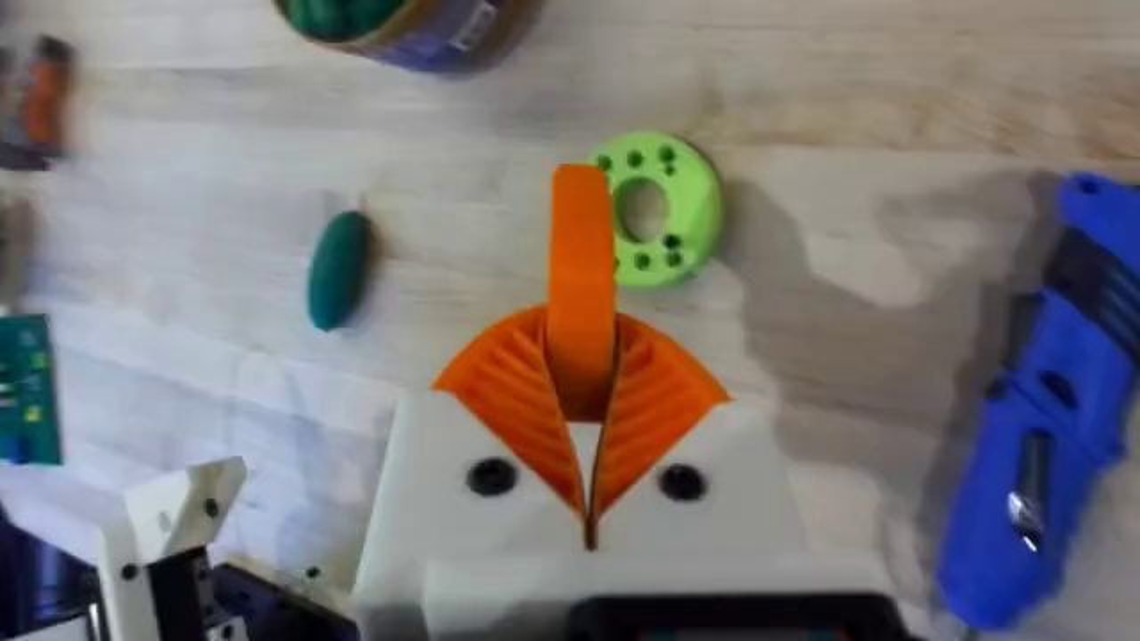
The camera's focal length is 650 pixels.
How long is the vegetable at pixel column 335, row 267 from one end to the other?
Approximately 9.2 centimetres.

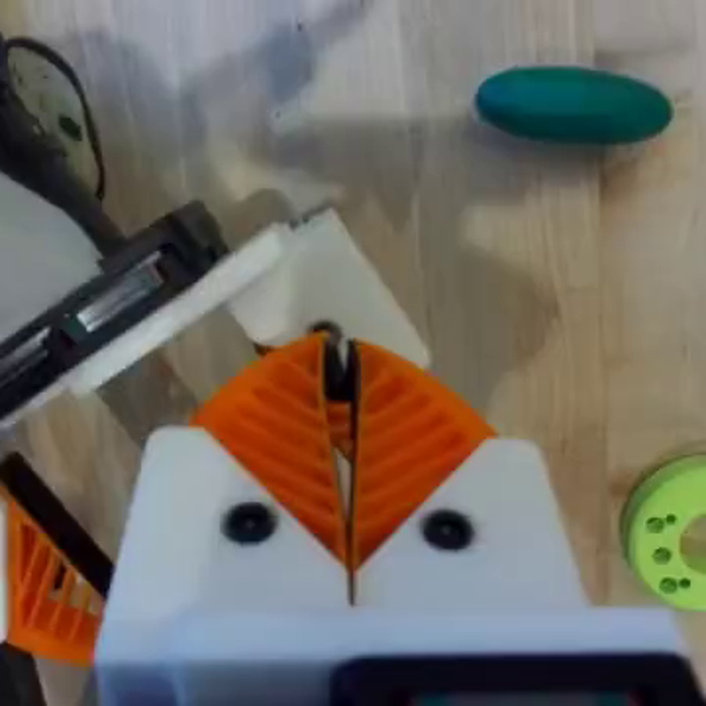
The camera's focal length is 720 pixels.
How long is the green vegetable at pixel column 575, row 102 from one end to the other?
Approximately 9.2 centimetres.

